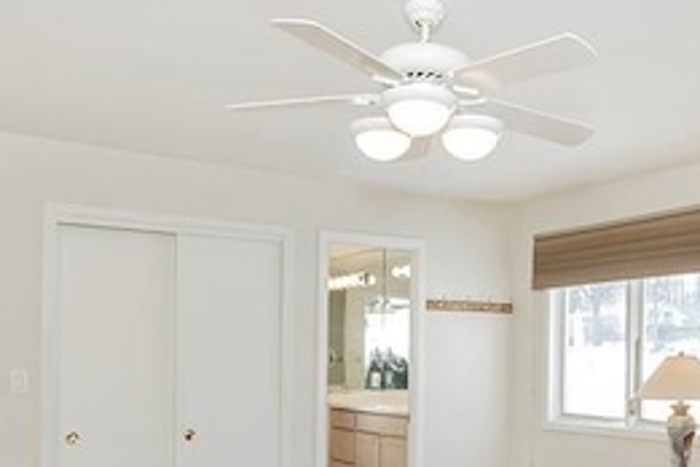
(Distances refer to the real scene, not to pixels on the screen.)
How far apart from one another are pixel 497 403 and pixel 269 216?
2.07 m

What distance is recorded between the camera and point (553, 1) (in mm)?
2526

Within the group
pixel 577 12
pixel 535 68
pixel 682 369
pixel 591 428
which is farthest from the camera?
pixel 591 428

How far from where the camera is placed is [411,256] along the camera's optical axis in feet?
17.7

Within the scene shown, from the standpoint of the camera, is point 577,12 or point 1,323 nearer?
point 577,12

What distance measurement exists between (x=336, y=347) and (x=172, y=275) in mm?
3361

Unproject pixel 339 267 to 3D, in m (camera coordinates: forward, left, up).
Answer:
(7.91, 0.07, -0.35)

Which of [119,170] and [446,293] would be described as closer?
[119,170]

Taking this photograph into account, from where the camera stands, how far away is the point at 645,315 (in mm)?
4734

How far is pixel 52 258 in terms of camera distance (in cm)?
430

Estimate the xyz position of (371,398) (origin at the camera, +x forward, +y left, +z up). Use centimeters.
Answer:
(703, -20, -146)

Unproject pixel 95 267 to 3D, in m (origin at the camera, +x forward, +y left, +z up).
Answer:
(4.46, 1.29, -0.20)

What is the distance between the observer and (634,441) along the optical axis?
15.1ft

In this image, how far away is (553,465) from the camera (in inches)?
202

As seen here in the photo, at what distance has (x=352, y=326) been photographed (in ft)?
25.1

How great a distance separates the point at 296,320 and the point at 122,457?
1217 millimetres

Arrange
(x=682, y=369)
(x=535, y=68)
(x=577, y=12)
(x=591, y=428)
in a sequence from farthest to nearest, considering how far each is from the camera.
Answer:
(x=591, y=428) → (x=682, y=369) → (x=577, y=12) → (x=535, y=68)

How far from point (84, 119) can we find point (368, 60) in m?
2.18

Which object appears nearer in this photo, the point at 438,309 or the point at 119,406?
the point at 119,406

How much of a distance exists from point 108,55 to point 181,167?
4.95ft

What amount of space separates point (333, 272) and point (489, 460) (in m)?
2.99

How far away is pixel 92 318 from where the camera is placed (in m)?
4.42

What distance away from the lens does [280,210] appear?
491cm
